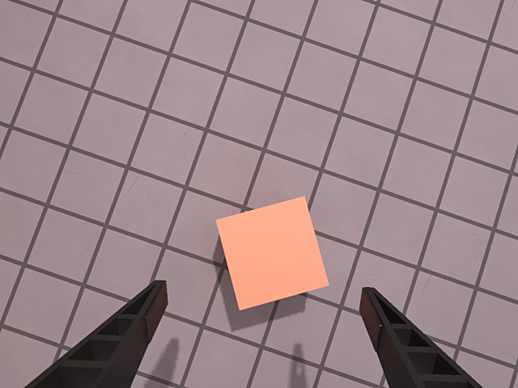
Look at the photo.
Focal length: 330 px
- With a tolerance of 3 cm, is the gripper pointed at the cube? Answer in JSON.
- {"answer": true}
- What lateral correction lines the TCP up with the point at 398,68 in cm? Answer in JSON. Use signs: + is right.
- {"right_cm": 10.2}
- How do I reposition the tool tip sideways and up or down so it's aimed at the point at 501,106 in cm? Answer in JSON. Positive means right and up.
- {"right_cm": 18.2, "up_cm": 6.6}
